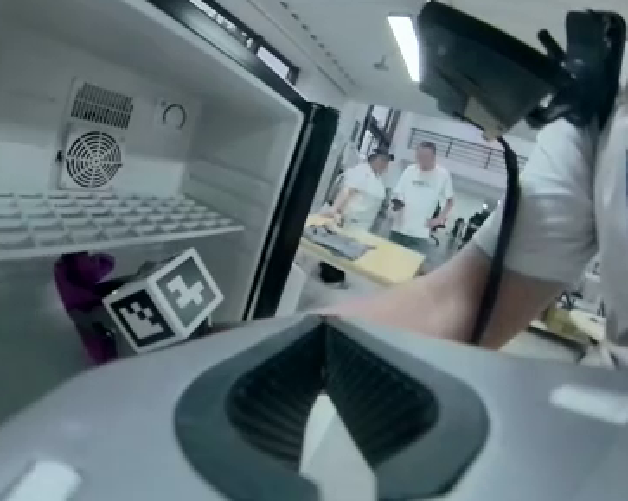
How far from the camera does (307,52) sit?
2.573 metres

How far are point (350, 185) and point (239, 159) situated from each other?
1.908m

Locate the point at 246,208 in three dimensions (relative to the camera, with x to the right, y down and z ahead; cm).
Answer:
(-9.3, -5.7, 35.1)

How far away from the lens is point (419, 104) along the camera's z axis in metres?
3.297

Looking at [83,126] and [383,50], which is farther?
[383,50]

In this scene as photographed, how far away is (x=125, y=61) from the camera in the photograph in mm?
204

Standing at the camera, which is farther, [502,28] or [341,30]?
[341,30]

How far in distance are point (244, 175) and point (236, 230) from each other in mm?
79

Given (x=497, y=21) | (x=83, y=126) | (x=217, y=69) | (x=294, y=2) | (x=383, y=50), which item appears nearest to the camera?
(x=217, y=69)

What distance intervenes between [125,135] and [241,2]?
8.711 feet

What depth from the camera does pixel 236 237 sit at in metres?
0.362

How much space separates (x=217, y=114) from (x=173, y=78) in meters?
0.097

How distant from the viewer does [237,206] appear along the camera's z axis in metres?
0.355

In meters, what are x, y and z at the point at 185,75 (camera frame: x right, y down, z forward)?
(-0.141, -0.184, 0.222)

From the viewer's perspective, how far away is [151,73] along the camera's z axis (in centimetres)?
24.3

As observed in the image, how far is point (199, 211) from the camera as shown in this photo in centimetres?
35.6

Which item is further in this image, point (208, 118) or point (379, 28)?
point (379, 28)

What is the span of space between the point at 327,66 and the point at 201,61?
366.6 centimetres

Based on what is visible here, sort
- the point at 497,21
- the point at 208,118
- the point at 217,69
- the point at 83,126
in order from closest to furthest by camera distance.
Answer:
the point at 217,69 < the point at 83,126 < the point at 208,118 < the point at 497,21

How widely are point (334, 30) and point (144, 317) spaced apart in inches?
124.58

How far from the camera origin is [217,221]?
0.339m

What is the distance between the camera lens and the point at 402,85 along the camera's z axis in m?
3.094

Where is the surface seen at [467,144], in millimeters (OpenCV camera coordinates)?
(2585, -1660, 3716)
